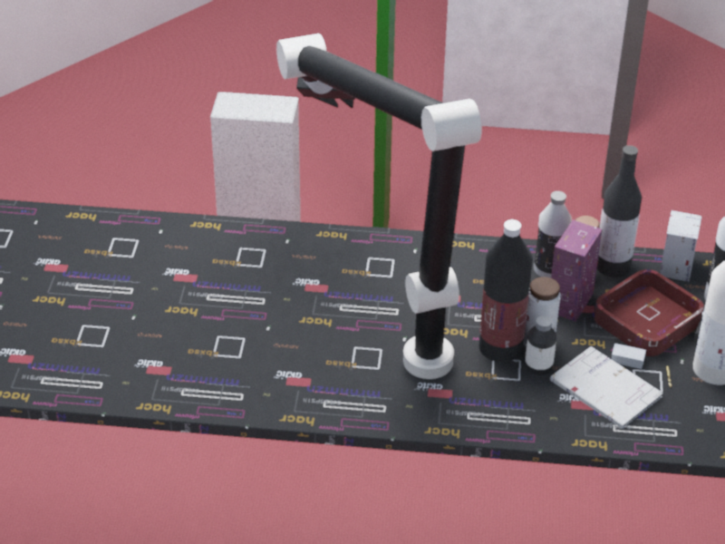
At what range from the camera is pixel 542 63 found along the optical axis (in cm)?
507.5

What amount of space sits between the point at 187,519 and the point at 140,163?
1.52 metres

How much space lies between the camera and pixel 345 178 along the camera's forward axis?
16.545 ft

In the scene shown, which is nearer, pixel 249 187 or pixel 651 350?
pixel 651 350

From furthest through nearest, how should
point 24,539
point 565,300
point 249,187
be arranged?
1. point 249,187
2. point 24,539
3. point 565,300

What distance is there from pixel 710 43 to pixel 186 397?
10.879 ft

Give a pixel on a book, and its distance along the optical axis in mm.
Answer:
[606,387], 2992 mm

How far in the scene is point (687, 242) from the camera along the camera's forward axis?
10.425ft

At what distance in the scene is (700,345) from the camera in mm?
2991

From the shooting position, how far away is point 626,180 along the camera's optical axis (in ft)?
10.21

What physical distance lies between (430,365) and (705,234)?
82.55 inches

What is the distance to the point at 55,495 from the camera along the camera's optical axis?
402.2cm

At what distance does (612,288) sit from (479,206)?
5.914ft

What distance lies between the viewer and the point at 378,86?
275.0 centimetres

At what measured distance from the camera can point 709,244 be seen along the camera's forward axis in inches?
189.45

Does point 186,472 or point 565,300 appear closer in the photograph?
point 565,300

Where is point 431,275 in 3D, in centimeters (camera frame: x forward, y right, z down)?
(285.6, 12.7, 0.6)

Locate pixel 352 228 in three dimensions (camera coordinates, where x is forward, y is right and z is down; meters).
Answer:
(3.359, -0.020, -0.093)
